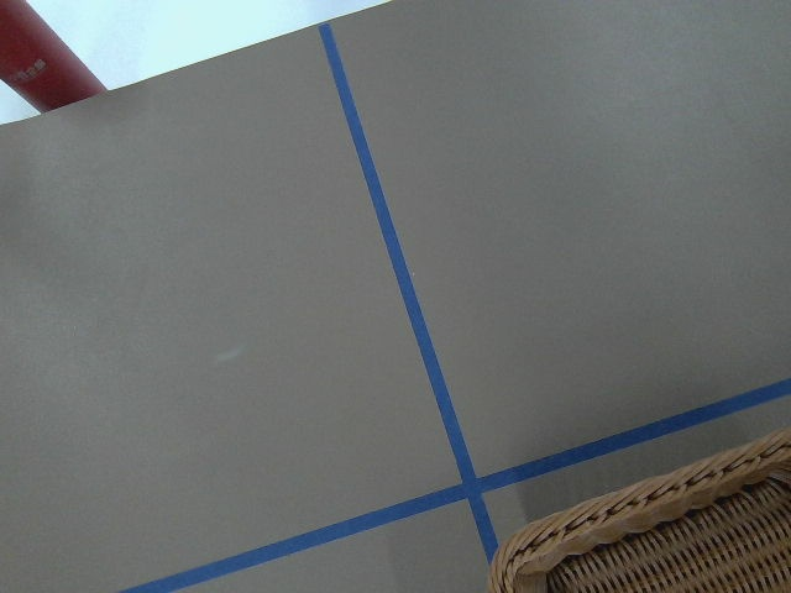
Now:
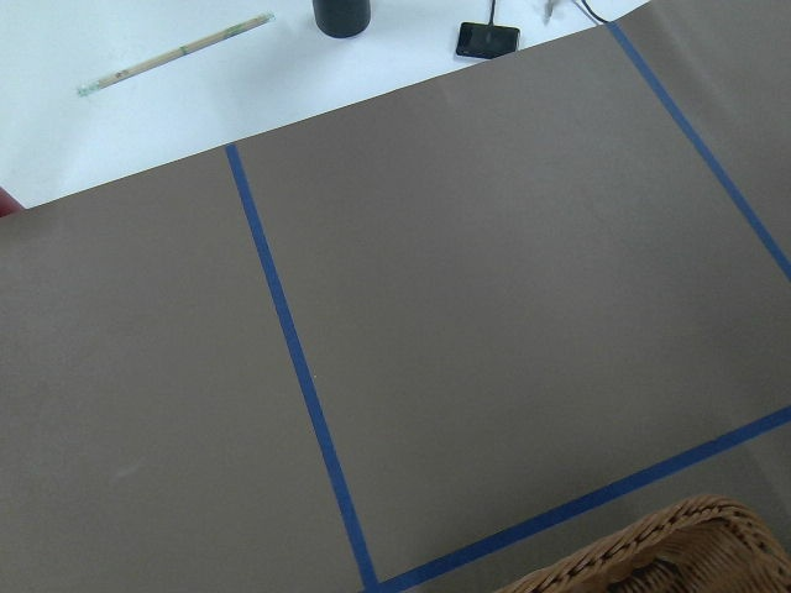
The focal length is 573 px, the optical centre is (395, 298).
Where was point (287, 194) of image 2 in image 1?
[385, 80]
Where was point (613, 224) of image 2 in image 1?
[745, 124]
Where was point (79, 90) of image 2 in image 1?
out of view
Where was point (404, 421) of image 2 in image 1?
[506, 324]
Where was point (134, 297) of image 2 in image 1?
[228, 184]
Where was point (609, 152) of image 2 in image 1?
[747, 42]
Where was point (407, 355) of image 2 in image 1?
[510, 256]
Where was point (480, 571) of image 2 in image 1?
[579, 475]
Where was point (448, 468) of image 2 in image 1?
[550, 374]
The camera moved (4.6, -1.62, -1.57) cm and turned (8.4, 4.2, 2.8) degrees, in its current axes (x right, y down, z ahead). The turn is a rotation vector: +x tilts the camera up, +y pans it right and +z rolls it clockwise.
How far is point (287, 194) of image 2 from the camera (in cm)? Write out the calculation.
In image 1: (385, 80)
Lens distortion: small
Corrected for the turn = (385, 80) rotated by (-8.4, -4.2, -2.8) degrees = (336, 173)
Disparity in x = 336 − 287 = 49 px
Pixels from centre = 336 − 395 = -59 px
Depth = (focal length × move right − pixels from centre × move ahead) ÷ disparity = (573 × 4.6 − (-59) × (-1.57)) ÷ 49 = (2635.8 − 92.63) ÷ 49 = 2543.17 ÷ 49 = 51.9 cm
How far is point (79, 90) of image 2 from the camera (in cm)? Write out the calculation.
In image 1: out of view, so can't triangulate
Depth ≈ 69.1 cm
